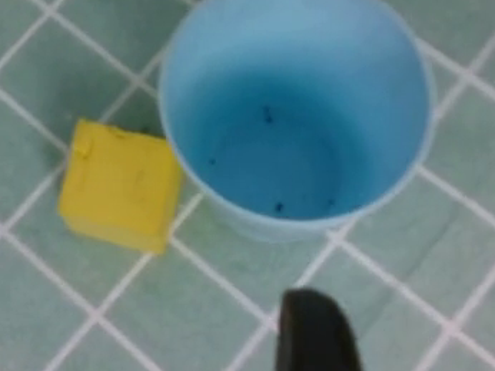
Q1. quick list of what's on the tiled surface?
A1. a blue cup and a yellow block

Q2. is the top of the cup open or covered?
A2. open

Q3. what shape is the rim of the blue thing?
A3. round

Q4. For my lab report, what is the width of the yellow cube located at x=120, y=185?
A4. roughly 4.4 cm

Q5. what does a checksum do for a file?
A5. It lets you check whether the file's data has been changed or corrupted.

